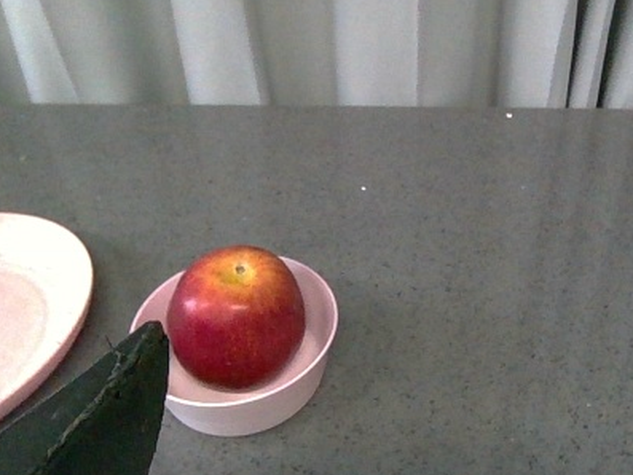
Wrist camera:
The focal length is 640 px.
In the photo, the apple is found to the left of the gripper.
The bowl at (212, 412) is located 10.8 inches from the end effector's fingertips.
The distance between the lens and the apple is 13.3 inches.
